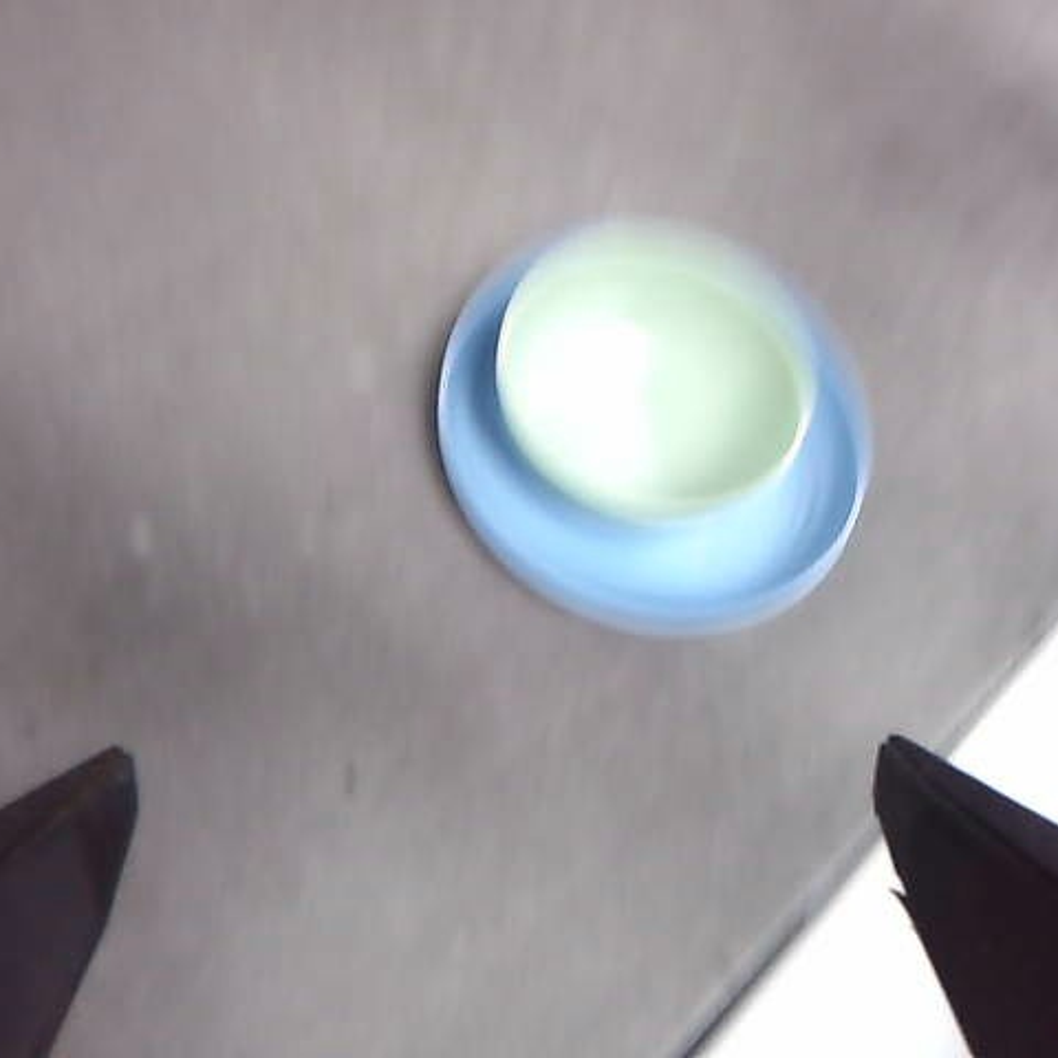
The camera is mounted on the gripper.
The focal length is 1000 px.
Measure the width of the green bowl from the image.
approximately 152 millimetres
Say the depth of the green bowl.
approximately 510 millimetres
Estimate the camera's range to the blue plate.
approximately 463 millimetres
